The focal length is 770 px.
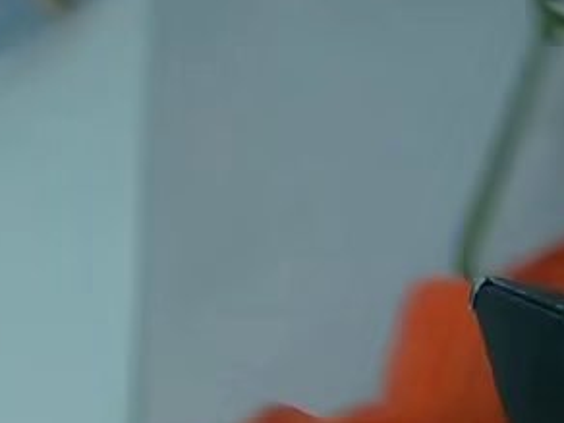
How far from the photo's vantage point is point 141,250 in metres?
0.509

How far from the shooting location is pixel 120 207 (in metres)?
0.550

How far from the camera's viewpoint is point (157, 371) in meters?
0.435

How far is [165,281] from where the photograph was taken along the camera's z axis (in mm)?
481

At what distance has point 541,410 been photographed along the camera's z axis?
0.312 ft

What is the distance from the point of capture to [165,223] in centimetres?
51.6

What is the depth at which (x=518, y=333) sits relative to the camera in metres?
0.101

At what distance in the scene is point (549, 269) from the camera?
0.348 metres

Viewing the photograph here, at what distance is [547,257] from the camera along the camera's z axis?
1.169ft
